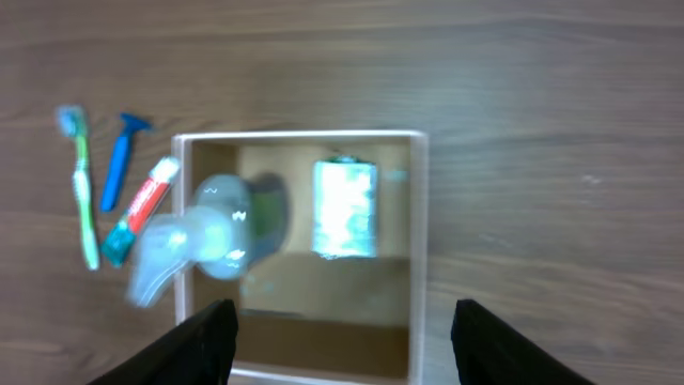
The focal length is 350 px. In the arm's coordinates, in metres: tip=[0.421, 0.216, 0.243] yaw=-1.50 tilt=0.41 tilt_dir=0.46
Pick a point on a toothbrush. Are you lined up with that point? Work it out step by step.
Toothbrush: at (70, 112)
Spot straight below the gripper: (381, 214)
Error right in the picture ≈ -0.348 m
Error up in the picture ≈ 0.106 m
Picture right, in the arm's axes = (cos(yaw), sin(yaw)) = (cos(-1.50), sin(-1.50)) = (0.071, -0.997)
Picture up, in the arm's axes = (-sin(yaw), cos(yaw)) = (0.997, 0.071)
Move = error right × picture right + error up × picture up = -0.348 × (0.071, -0.997) + 0.106 × (0.997, 0.071) = (0.081, 0.354) m
Goal = tip + move = (0.421, 0.216) + (0.081, 0.354) = (0.502, 0.570) m
Distance to move = √(0.081² + 0.354²) = 0.363 m
Lined up (within 0.02 m)? 0.363 ≥ 0.02, so no
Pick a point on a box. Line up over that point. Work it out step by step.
Box: at (331, 311)
Spot straight below the gripper: (381, 214)
Error right in the picture ≈ -0.049 m
Error up in the picture ≈ -0.103 m
Picture right, in the arm's axes = (cos(yaw), sin(yaw)) = (cos(-1.50), sin(-1.50)) = (0.071, -0.997)
Picture up, in the arm's axes = (-sin(yaw), cos(yaw)) = (0.997, 0.071)
Move = error right × picture right + error up × picture up = -0.049 × (0.071, -0.997) + (-0.103) × (0.997, 0.071) = (-0.106, 0.042) m
Goal = tip + move = (0.421, 0.216) + (-0.106, 0.042) = (0.315, 0.258) m
Distance to move = √((-0.106)² + 0.042²) = 0.114 m
Lined up before moving (within 0.02 m)? 0.114 ≥ 0.02, so no
